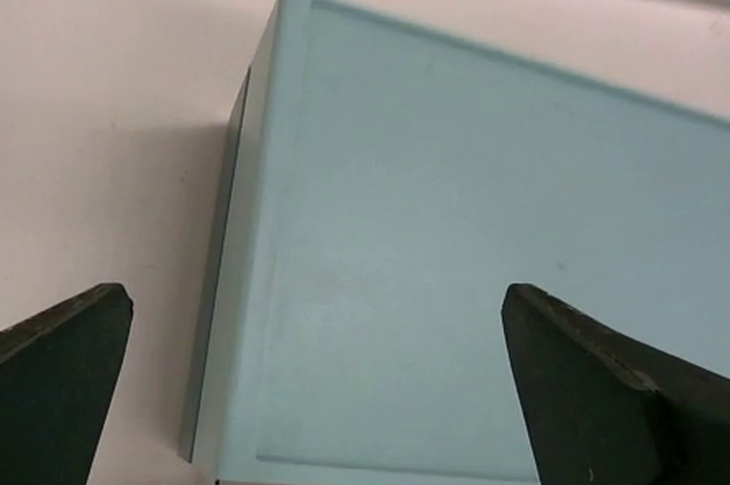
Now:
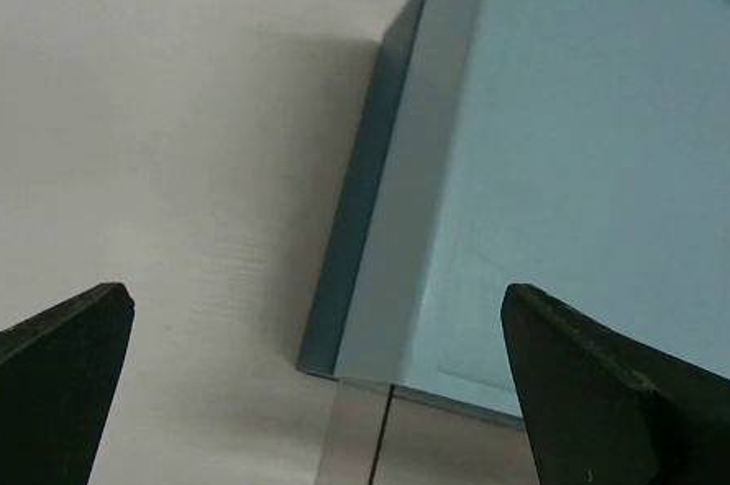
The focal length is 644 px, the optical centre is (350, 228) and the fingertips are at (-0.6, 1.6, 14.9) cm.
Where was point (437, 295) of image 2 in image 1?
[249, 386]
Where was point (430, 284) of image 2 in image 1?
[242, 376]
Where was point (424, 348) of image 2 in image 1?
[240, 438]
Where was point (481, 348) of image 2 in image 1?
[297, 430]
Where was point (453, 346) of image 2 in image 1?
[269, 432]
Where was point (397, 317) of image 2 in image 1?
[220, 411]
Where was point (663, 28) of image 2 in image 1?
[451, 99]
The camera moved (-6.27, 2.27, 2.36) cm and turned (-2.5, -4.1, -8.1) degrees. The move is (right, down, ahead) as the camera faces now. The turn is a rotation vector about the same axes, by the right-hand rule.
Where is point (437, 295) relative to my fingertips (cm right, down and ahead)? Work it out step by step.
In image 1: (249, 386)
Lens distortion: small
With the camera's turn undone = (249, 386) rotated by (2.5, 4.1, 8.1) degrees = (278, 343)
Shift in x = 278 − 437 = -159 px
Pixels from centre = 278 − 350 = -72 px
Depth = (focal length × move right − pixels from centre × move ahead) / shift = (644 × (-6.27) − (-72) × 2.36) / (-159) = (-4037.88 − (-169.92)) / (-159) = -3867.96 / (-159) = 24.3 cm
Right of the camera = (x − centre x) × depth / focal length = (437 − 350) × 24.3 / 644 = 3.3 cm
Down from the camera = (y − centre y) × depth / focal length = (295 − 228) × 24.3 / 644 = 2.5 cm
From the fingertips = (right, down, depth) − fingertips = (3.3, 2.5, 24.3) − (-0.6, 1.6, 14.9) = (3.9, 0.9, 9.4) cm
Would the fingertips close on that exact spot? no
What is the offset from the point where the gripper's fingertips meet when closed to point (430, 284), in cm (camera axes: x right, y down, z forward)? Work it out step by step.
In image 1: (242, 376)
Lens distortion: small
With the camera's turn undone = (242, 376) rotated by (2.5, 4.1, 8.1) degrees = (272, 332)
Shift in x = 272 − 430 = -158 px
Pixels from centre = 272 − 350 = -78 px
Depth = (focal length × move right − pixels from centre × move ahead) / shift = (644 × (-6.27) − (-78) × 2.36) / (-158) = (-4037.88 − (-184.08)) / (-158) = -3853.8 / (-158) = 24.4 cm
Right of the camera = (x − centre x) × depth / focal length = (430 − 350) × 24.4 / 644 = 3.0 cm
Down from the camera = (y − centre y) × depth / focal length = (284 − 228) × 24.4 / 644 = 2.1 cm
From the fingertips = (right, down, depth) − fingertips = (3.0, 2.1, 24.4) − (-0.6, 1.6, 14.9) = (3.6, 0.5, 9.5) cm
Would the fingertips close on that exact spot? no
